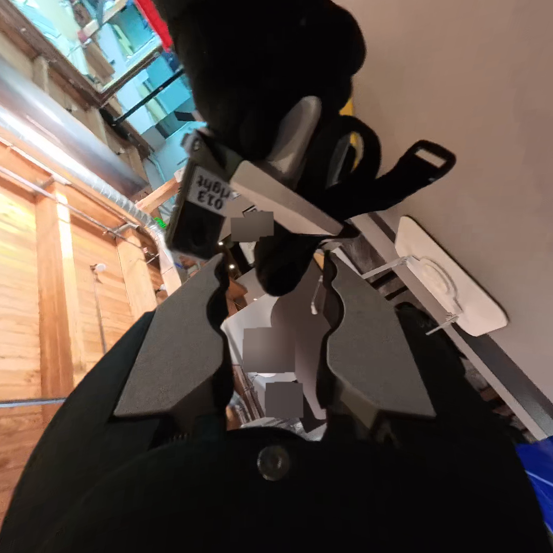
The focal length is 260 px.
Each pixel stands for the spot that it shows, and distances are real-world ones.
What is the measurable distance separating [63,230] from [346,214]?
4.089 m

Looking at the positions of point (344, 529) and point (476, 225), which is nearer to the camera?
point (344, 529)

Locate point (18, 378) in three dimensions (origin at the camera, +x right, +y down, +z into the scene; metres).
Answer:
(-2.246, 0.897, 2.245)

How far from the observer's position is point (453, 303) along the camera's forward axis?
1.524 ft

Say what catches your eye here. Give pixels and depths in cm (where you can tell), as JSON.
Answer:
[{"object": "wooden plank wall", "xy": [16, 274], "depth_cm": 276.7}, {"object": "silver duct", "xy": [49, 133]}]

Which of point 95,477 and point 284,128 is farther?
point 284,128

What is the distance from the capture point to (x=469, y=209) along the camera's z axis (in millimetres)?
306

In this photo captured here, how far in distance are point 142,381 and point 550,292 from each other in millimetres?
376

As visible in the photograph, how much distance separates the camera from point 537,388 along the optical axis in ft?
1.295

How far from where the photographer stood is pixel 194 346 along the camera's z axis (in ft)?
0.252

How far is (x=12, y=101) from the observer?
313.2cm

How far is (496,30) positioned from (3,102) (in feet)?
15.835

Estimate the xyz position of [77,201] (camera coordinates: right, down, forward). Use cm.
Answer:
(-305.8, -114.1, 403.4)

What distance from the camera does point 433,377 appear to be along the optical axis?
6.9 centimetres

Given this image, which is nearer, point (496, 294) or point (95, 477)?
point (95, 477)

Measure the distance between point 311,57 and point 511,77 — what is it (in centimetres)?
15.8

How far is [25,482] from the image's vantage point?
48 mm

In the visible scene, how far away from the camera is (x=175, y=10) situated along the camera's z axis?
15.5cm
